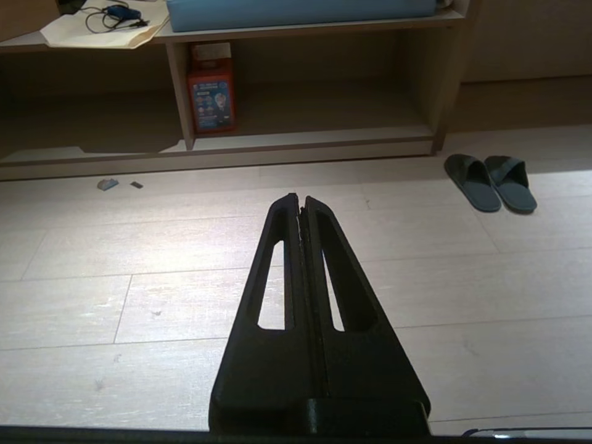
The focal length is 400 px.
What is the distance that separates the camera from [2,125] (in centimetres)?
138.9

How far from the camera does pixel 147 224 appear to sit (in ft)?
3.63

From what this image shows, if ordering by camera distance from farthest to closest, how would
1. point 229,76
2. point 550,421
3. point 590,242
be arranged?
point 229,76 > point 590,242 > point 550,421

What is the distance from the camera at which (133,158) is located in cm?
125.4

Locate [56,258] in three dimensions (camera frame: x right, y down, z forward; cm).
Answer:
(-63.1, 9.6, 100.6)

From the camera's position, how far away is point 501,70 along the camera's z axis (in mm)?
1750

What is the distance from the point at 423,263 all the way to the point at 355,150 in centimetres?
47.1

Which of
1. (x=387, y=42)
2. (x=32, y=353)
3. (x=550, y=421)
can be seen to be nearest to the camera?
(x=550, y=421)

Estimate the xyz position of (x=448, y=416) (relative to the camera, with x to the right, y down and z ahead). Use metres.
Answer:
(0.270, 0.348, 0.733)

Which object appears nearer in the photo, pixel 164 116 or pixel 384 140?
pixel 384 140

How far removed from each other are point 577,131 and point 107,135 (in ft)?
5.36

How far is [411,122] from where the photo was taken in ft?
4.52

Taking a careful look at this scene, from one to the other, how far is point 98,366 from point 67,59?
1213 millimetres

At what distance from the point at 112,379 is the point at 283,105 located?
3.529 ft

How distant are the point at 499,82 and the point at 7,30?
181.0cm

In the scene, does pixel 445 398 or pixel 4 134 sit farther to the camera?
pixel 4 134

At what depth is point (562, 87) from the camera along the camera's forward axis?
173.9 cm

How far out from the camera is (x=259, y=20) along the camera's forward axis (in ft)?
3.47

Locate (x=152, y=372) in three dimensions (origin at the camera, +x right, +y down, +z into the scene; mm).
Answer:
(-288, 301, 780)

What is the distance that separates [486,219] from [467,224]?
0.06 m

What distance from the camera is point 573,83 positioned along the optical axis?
1757 millimetres

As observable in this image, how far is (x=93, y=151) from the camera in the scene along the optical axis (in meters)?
1.26

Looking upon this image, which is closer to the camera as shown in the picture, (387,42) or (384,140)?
(384,140)
